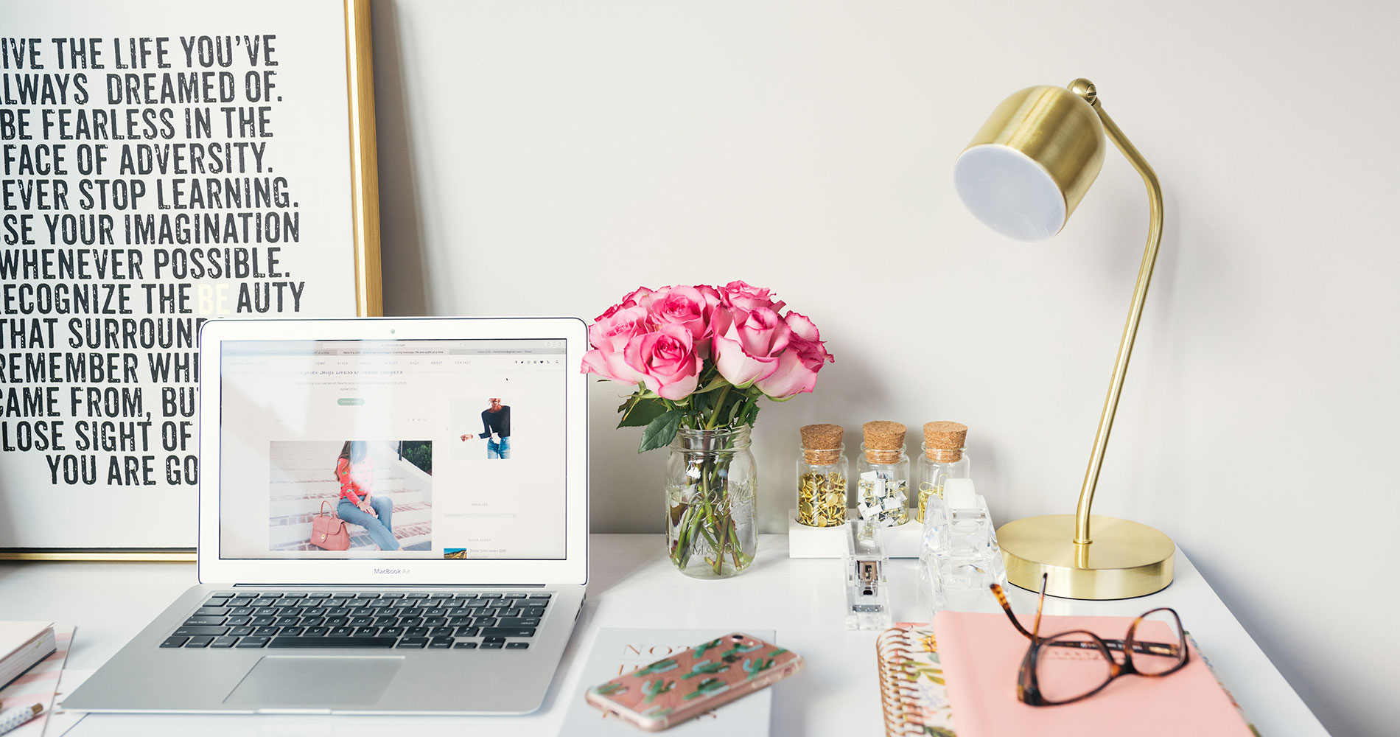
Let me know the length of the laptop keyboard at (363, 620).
28.7 centimeters

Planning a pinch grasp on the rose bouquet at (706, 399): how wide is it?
18.6 centimeters

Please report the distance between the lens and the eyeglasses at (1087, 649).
65.1 centimeters

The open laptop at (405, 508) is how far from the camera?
82.7 centimeters

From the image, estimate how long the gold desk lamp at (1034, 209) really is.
37.8 centimeters

